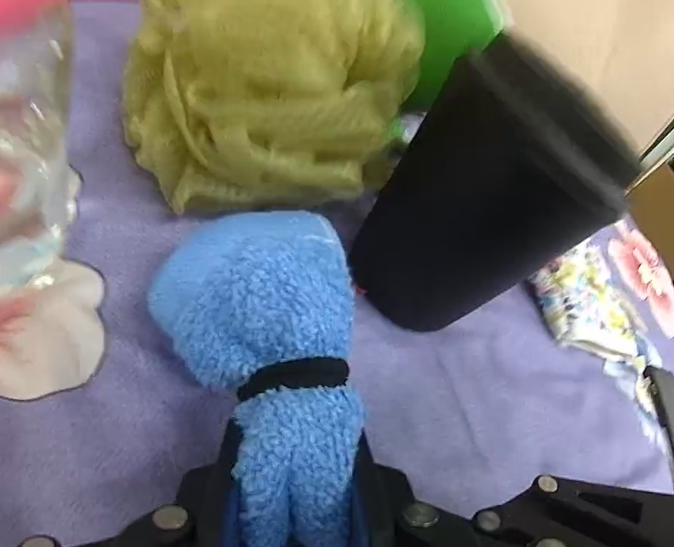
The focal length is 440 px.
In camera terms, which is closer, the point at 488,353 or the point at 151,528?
the point at 151,528

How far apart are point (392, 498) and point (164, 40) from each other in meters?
0.15

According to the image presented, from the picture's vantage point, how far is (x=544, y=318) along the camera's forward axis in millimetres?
270

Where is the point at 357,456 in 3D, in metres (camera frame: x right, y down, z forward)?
(0.006, 0.045, 0.102)

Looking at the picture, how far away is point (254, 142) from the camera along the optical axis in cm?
14.1

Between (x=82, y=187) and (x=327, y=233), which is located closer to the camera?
(x=327, y=233)

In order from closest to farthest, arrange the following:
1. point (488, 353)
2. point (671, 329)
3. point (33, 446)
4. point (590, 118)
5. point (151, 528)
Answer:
point (151, 528) < point (33, 446) < point (590, 118) < point (488, 353) < point (671, 329)

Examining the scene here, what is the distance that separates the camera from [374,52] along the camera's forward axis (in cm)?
14.1

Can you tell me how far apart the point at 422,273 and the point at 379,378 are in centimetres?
4.8

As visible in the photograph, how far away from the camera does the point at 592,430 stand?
0.757 feet

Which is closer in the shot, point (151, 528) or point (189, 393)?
point (151, 528)

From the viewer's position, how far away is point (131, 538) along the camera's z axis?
6.4cm

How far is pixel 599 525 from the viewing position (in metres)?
0.09

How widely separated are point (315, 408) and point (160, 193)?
124 mm

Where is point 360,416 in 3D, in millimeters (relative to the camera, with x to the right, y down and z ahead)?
(7, 38, 112)

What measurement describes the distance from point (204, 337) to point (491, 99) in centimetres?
11.7

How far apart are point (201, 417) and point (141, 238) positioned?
7.7 centimetres

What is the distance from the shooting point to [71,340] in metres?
0.13

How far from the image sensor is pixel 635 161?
136 mm

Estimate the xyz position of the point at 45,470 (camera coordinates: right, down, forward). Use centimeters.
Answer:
(-8.7, 5.7, 10.1)

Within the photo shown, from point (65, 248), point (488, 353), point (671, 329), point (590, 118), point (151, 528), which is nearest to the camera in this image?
point (151, 528)

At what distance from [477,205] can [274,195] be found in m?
0.07

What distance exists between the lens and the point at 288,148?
0.15 m
